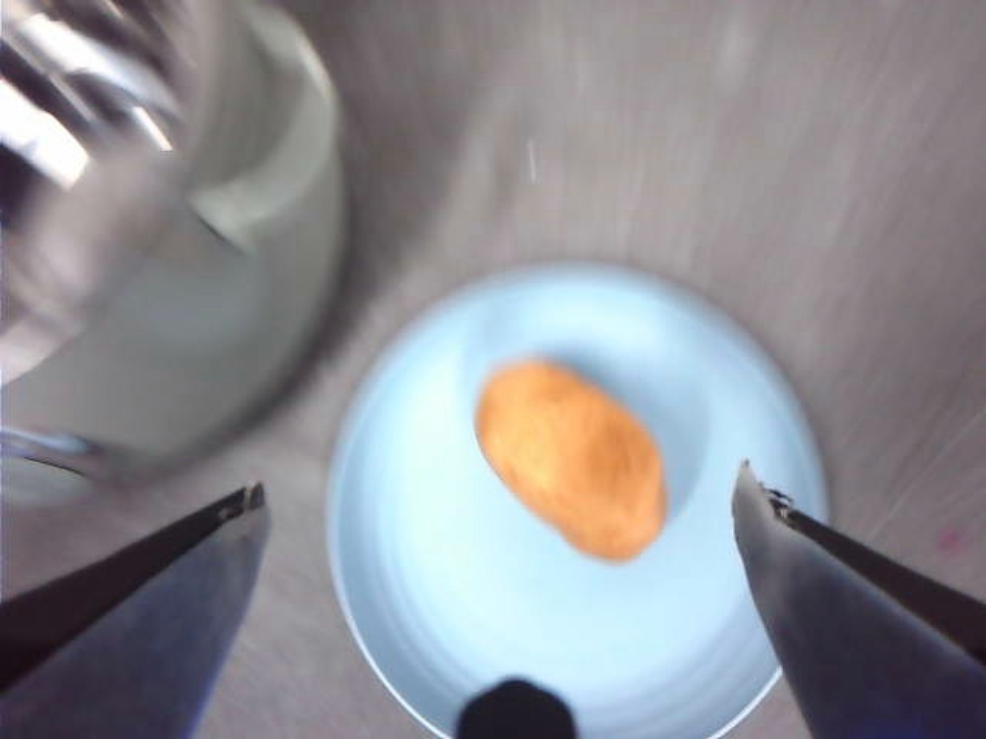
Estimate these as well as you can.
Q1. In the real world, how wide is the orange-brown potato @ <566, 447>? Answer in centimeters. Just the number.
A1. 5.2

Q2. The orange-brown potato @ <566, 447>: how long? Answer in centimeters. Just the number.
A2. 8.7

Q3. Say the depth of the orange-brown potato @ <566, 447>. Answer in centimeters. Just the number.
A3. 25.4

